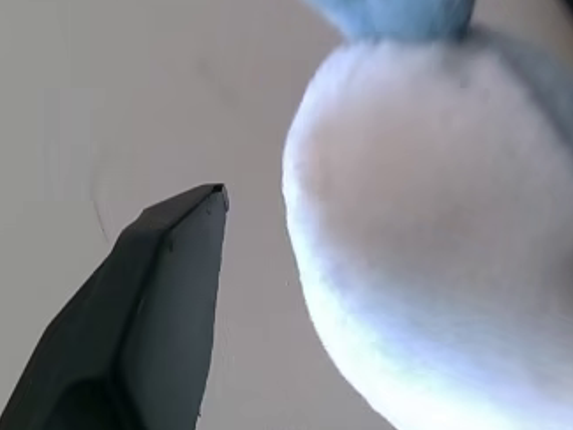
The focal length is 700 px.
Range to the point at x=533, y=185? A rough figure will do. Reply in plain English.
5 in from the camera.

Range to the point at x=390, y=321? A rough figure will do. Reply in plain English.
5 in from the camera.

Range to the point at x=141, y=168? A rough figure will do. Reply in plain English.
9 in from the camera.

